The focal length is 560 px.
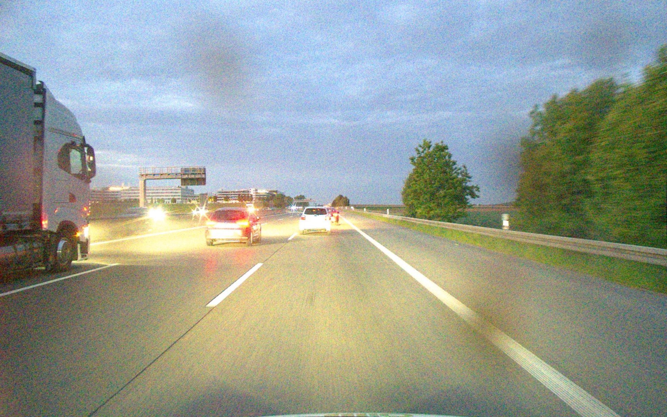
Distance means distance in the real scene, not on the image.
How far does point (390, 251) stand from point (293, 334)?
1270 cm

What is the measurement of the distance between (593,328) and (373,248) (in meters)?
14.2

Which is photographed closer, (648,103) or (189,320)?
(189,320)

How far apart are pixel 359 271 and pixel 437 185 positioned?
4052cm

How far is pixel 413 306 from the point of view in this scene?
8.75 meters

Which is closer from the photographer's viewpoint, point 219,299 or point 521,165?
point 219,299

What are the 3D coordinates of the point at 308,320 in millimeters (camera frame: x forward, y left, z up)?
(7640, 420, -1504)

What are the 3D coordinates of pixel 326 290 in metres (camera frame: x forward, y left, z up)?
(10.35, 0.23, -1.50)

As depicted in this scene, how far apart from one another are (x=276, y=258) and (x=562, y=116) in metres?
14.3

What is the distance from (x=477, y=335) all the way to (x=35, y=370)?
4753 millimetres

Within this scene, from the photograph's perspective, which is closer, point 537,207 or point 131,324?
point 131,324

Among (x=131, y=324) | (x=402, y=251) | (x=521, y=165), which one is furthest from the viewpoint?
(x=521, y=165)

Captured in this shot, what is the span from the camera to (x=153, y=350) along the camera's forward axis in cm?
600

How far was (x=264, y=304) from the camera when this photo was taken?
8.94m

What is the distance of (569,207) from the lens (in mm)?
22043

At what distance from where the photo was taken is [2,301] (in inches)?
360

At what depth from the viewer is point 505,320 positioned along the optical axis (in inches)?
306

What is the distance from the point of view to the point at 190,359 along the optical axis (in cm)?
575

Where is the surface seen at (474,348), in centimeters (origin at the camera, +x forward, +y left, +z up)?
(620, -150, -151)

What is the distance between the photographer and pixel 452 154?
179ft

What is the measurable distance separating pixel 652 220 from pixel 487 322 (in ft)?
33.3

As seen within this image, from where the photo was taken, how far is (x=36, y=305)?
8.79 meters

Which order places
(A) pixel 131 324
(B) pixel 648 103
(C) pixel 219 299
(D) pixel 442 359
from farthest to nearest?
(B) pixel 648 103
(C) pixel 219 299
(A) pixel 131 324
(D) pixel 442 359
